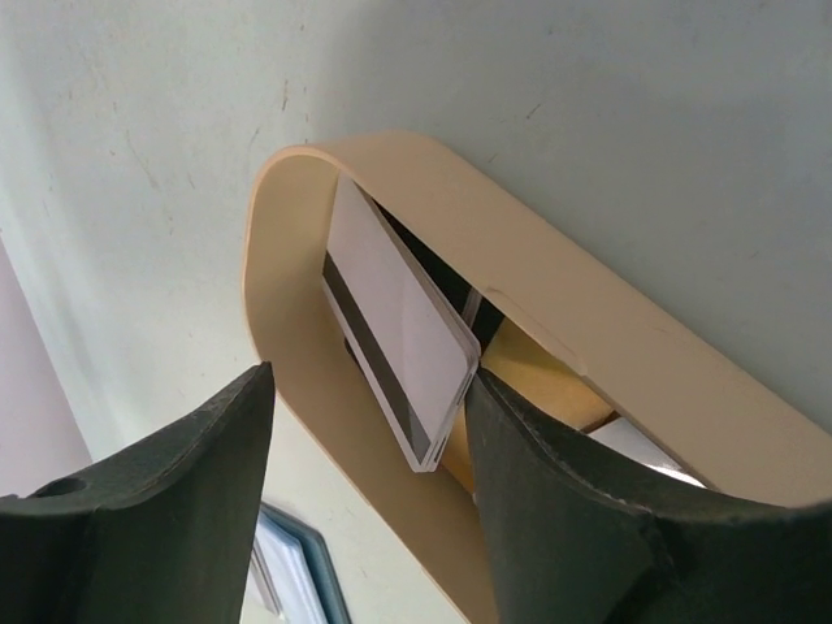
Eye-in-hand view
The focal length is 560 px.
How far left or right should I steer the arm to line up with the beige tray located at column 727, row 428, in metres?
0.068 to the right

